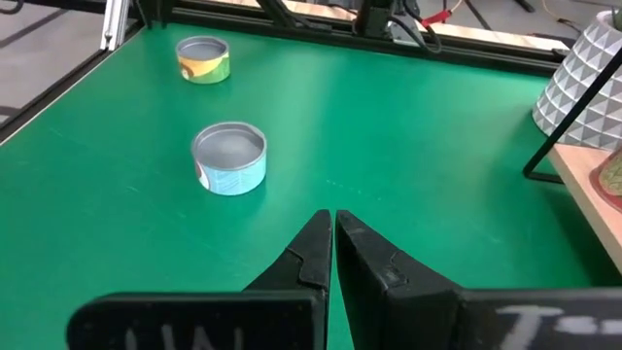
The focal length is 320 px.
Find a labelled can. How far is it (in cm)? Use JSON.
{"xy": [229, 146], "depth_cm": 28.0}
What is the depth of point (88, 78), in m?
0.378
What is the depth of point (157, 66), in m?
0.412
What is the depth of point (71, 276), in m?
0.212
